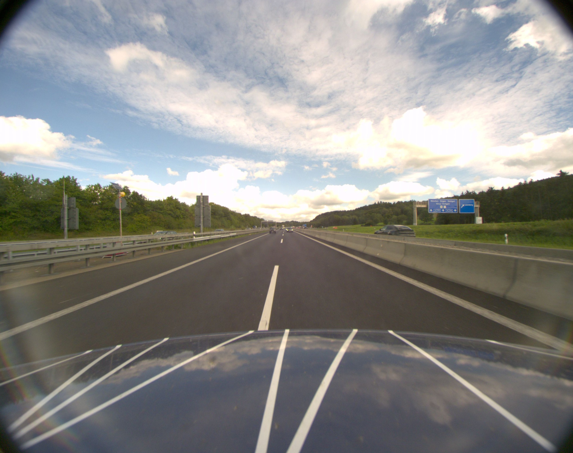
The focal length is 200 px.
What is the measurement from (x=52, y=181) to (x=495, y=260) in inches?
2501

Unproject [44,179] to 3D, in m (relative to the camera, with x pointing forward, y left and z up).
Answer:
(39.47, 47.67, 9.56)

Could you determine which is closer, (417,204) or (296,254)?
(296,254)

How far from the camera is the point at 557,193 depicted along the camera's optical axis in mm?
67362

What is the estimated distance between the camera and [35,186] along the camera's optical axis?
1368 inches

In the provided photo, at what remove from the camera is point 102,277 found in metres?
7.50

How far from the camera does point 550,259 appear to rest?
5.23 metres

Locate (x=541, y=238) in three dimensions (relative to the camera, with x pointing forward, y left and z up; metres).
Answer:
(18.63, -23.52, -0.94)

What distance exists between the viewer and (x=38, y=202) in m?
33.1

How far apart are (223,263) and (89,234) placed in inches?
1896

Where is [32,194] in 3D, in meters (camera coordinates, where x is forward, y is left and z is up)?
(33.68, 42.75, 5.73)

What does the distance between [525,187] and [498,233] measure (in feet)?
267

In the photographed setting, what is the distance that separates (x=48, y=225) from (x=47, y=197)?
4941 mm

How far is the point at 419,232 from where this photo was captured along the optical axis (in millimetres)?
14409

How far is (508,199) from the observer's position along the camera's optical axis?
7688cm

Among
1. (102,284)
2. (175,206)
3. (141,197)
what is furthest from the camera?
(175,206)

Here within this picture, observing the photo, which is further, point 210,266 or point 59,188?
point 59,188

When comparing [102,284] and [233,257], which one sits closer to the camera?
[102,284]

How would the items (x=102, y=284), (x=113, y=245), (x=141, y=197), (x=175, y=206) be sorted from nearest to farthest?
(x=102, y=284)
(x=113, y=245)
(x=141, y=197)
(x=175, y=206)

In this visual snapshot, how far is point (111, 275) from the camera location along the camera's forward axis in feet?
25.5

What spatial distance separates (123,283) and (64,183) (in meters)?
52.7

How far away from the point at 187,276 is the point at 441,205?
70.2 metres

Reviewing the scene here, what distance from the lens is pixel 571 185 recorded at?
65165 millimetres
